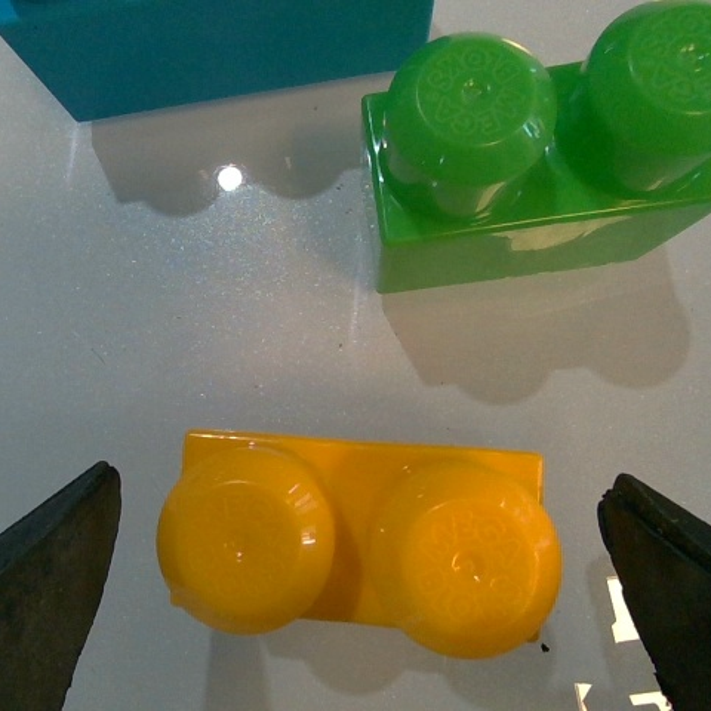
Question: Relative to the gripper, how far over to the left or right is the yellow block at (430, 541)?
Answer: Right 0.8 centimeters

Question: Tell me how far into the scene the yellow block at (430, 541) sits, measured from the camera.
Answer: 7.8 centimeters

